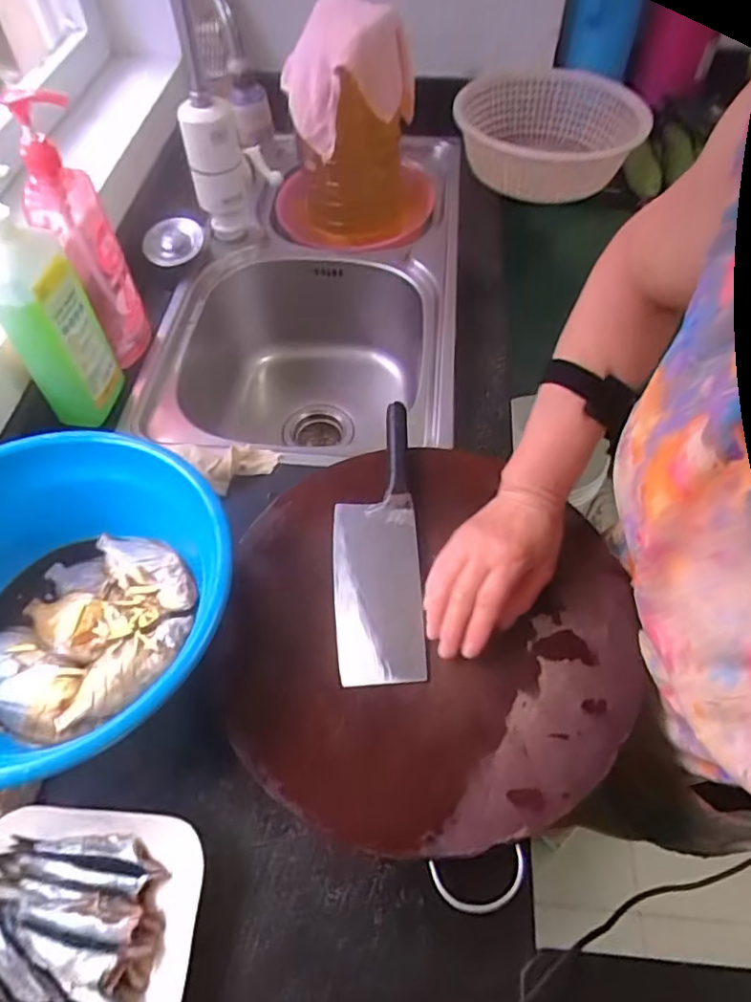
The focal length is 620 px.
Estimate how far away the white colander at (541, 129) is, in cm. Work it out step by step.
Endpoints: (455, 124), (653, 124)
Real size ≈ 30.1 cm
Size in pixels = 653 - 455 = 198 px
Distance = focal length · real size / size in pixels = 620 · 30.1 / 198 = 94.3 cm
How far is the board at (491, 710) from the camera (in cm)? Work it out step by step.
Endpoints: (223, 666), (644, 666)
Real size ≈ 36.4 cm
Size in pixels = 644 - 223 = 421 px
Distance = focal length · real size / size in pixels = 620 · 36.4 / 421 = 53.6 cm
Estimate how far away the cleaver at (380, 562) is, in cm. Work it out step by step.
Endpoints: (389, 404), (409, 684)
Real size ≈ 25.9 cm
Size in pixels = √((409 - 389)² + (684 - 404)²) = 281 px
Distance = focal length · real size / size in pixels = 620 · 25.9 / 281 = 57.1 cm
